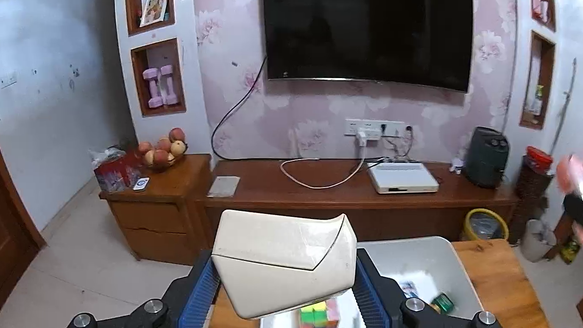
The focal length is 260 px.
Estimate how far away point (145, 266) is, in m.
1.24
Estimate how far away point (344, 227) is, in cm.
10.1
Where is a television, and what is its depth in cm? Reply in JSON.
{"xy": [366, 22], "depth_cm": 95.1}
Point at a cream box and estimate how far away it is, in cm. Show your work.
Position in the image: (285, 264)
Endpoints: (213, 263), (355, 269)
Span in the image = sqrt((355 - 213)^2 + (269 - 263)^2) = 142 px
Physical span: about 5.4 cm
Distance = focal length * physical span / span in the image = 260 * 5.4 / 142 = 9.9 cm
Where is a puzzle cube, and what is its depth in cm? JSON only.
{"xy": [317, 321], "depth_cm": 30.8}
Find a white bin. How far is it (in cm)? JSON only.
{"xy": [457, 264], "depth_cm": 33.2}
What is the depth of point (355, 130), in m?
1.29
